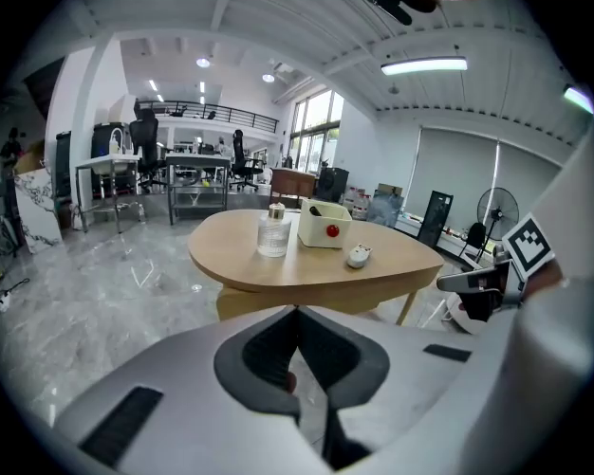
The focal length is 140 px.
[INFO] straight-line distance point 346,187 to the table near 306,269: 4.2 metres
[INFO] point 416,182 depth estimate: 2.6 metres
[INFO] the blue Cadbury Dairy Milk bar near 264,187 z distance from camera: no blue Cadbury Dairy Milk bar in this image
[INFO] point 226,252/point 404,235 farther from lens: point 404,235
